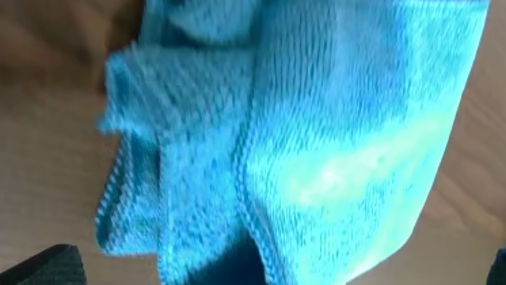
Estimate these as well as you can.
Camera frame vertical offset sign from the gripper's centerline for the cloth @ (285, 86)	up
lens-to-cloth @ (285, 86) distance	0.13 metres
